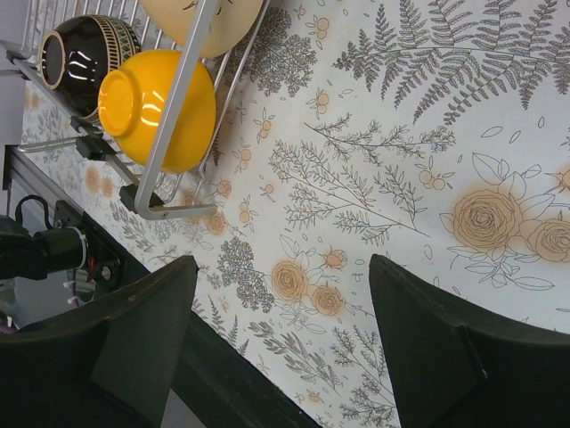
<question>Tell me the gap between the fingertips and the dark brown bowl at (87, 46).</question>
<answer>30.6 centimetres</answer>
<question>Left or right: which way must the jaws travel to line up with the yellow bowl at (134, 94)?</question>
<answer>left</answer>
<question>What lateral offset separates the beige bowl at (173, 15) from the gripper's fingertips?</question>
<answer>8.0 centimetres to the left</answer>
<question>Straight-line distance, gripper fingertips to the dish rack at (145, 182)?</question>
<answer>17.8 centimetres</answer>
